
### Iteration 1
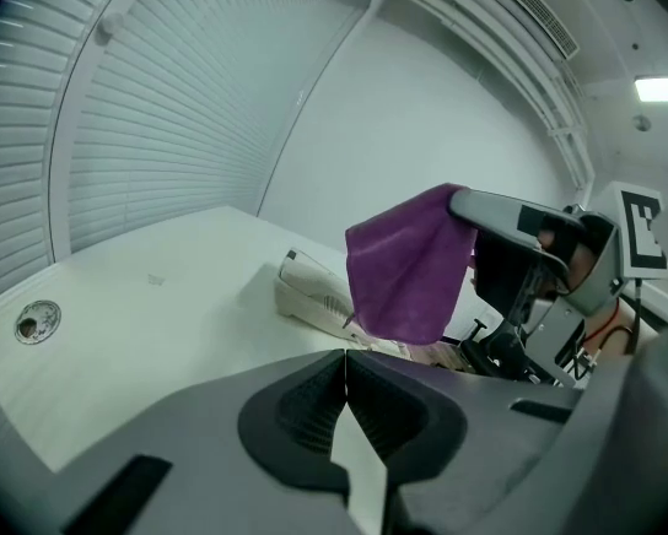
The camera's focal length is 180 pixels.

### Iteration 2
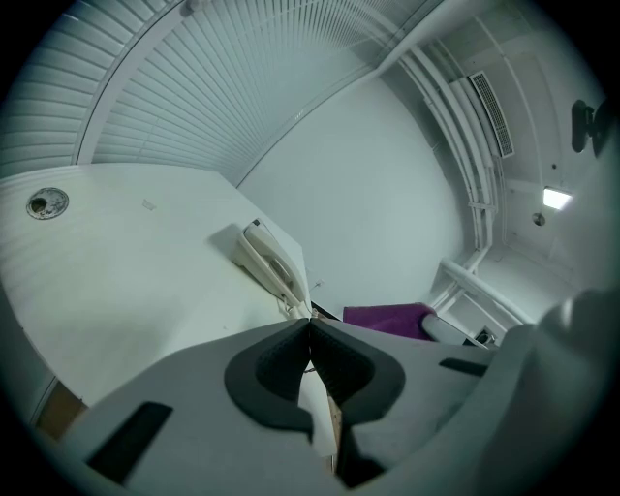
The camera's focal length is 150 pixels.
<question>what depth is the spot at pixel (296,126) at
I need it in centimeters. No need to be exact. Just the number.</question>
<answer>105</answer>
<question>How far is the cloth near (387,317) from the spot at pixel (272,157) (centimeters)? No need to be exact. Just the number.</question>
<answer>138</answer>
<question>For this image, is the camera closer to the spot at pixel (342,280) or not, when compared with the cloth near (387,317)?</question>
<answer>No</answer>
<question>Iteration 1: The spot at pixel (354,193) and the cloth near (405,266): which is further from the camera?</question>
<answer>spot at pixel (354,193)</answer>
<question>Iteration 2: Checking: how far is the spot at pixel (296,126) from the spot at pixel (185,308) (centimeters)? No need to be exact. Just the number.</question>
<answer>145</answer>
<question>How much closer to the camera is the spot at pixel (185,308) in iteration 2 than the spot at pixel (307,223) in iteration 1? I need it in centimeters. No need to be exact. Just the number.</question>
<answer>122</answer>
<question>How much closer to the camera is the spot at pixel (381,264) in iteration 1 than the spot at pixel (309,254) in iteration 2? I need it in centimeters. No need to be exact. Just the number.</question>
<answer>151</answer>
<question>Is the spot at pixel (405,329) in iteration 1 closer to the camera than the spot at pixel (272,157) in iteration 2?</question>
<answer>Yes</answer>
